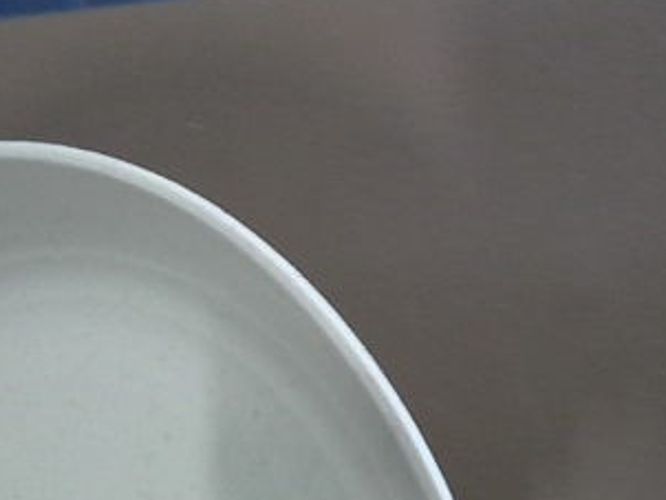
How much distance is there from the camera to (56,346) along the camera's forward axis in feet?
0.707

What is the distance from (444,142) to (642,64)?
52 millimetres

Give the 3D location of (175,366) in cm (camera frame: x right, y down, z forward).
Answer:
(-3.1, 2.3, 20.8)

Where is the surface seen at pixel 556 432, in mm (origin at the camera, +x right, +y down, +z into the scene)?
(54, 44, 244)

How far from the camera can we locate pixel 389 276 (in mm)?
259

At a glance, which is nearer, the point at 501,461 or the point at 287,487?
the point at 287,487

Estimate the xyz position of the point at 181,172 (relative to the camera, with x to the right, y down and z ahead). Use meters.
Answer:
(-0.041, -0.021, 0.279)

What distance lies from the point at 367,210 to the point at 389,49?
0.139 ft

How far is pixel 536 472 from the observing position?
24.4 cm

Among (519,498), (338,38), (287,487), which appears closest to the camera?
(287,487)

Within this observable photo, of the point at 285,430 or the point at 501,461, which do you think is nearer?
the point at 285,430

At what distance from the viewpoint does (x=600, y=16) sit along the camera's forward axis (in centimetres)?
24.6

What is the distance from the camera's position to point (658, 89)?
24.1 centimetres

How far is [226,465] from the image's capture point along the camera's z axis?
0.668ft

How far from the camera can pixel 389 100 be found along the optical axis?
262mm

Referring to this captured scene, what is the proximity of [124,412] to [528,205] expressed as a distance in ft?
0.353

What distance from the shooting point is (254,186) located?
0.894ft

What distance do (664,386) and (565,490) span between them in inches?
1.35

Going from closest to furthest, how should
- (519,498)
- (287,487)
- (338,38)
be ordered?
(287,487) < (519,498) < (338,38)

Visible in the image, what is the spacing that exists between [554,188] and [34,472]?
135mm

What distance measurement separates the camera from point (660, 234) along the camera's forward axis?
0.785 feet

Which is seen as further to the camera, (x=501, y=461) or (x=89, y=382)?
(x=501, y=461)

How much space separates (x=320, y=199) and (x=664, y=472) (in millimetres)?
109
